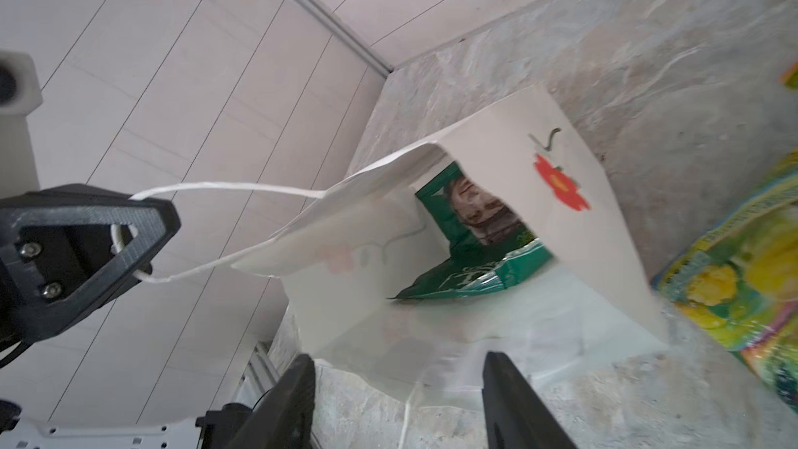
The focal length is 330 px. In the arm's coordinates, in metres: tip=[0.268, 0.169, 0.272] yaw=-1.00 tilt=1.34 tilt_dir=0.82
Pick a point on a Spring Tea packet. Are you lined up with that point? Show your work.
Spring Tea packet: at (781, 278)
Going straight down, the gripper lands: below the picture
Offset right in the picture: about 0.106 m
Offset up in the picture: about 0.070 m
Picture right, in the arm's axes = (cos(yaw), sin(yaw)) = (cos(-1.00), sin(-1.00)) = (0.540, -0.841)
Picture up, in the arm's axes = (-sin(yaw), cos(yaw)) = (0.841, 0.540)
Move = offset right * picture right + offset up * picture up = 0.106 * (0.540, -0.841) + 0.070 * (0.841, 0.540) = (0.116, -0.051) m
Goal = tip + move = (0.268, 0.169) + (0.116, -0.051) = (0.384, 0.118) m
Length of the move = sqrt(0.116^2 + (-0.051)^2) = 0.127 m
Lined up (within 0.02 m)? 0.127 >= 0.02, so no
